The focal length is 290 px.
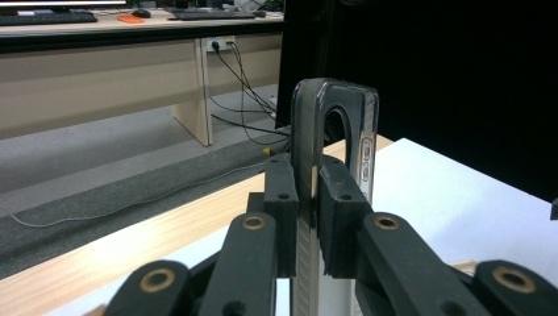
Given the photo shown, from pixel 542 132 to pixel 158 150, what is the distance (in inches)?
71.15

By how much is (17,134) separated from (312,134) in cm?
163.0

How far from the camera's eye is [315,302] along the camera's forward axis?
0.347 ft

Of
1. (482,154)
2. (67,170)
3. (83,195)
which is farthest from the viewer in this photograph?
(67,170)

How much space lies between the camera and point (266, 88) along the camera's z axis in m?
2.094

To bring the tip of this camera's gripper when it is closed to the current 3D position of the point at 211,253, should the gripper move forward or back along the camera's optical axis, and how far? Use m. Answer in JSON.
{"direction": "forward", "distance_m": 0.255}

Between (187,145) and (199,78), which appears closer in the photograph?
(199,78)

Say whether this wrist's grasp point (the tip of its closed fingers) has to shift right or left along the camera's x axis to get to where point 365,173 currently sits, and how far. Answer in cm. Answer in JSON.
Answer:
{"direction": "right", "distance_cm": 2.9}

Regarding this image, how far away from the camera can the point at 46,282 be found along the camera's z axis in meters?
0.346

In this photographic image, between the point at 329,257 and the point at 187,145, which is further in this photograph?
the point at 187,145

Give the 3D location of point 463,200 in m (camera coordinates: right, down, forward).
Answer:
(0.314, 0.072, 0.482)

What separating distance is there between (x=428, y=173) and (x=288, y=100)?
1.148 meters

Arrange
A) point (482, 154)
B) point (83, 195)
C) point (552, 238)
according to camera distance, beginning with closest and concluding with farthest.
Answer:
point (552, 238) < point (482, 154) < point (83, 195)

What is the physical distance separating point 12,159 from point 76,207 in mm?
681

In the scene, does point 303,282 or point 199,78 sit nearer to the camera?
point 303,282

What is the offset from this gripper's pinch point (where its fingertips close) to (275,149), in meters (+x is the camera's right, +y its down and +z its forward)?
(-0.030, -0.067, 1.753)

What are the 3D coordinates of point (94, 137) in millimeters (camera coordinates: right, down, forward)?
(-1232, -140, 1894)

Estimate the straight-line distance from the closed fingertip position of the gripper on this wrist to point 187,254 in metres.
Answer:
0.303

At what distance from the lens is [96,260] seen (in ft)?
1.229

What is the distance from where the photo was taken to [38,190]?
144.2 centimetres

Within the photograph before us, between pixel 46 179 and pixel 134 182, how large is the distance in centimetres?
46.5

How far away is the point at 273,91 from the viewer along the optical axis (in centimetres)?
206.9

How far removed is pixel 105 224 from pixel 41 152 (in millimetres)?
865

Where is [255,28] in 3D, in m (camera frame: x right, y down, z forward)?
(-0.100, -0.569, 1.244)

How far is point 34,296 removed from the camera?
0.330 meters

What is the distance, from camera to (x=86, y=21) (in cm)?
126.3

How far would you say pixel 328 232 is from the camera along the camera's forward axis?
83 millimetres
